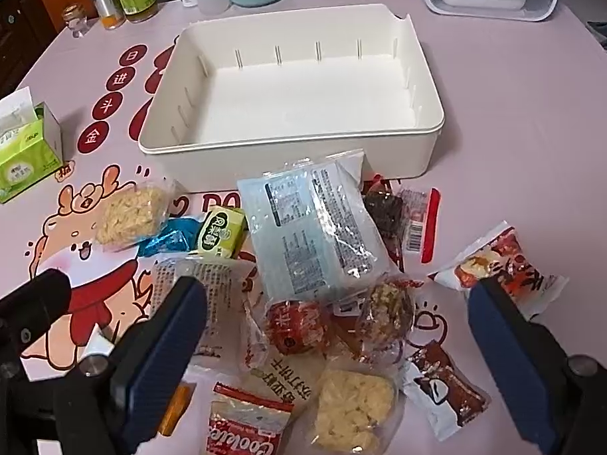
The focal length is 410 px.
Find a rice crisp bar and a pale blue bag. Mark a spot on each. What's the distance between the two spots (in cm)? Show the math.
Rice crisp bar: at (131, 214), depth: about 38.7 cm
Pale blue bag: at (310, 234), depth: about 36.9 cm
Gap in the image plane: about 19.3 cm
Depth gap = 38.7 - 36.9 = 1.8 cm
Distance = sqrt(gap in the image plane^2 + depth gap^2) = sqrt(19.3^2 + 1.8^2) = 19.4 cm
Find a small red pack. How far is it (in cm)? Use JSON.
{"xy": [297, 327], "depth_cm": 30.6}
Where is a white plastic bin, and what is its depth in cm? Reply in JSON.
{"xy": [420, 147], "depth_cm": 39.7}
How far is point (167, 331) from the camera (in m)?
0.088
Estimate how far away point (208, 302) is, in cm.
32.4
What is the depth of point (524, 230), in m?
0.396
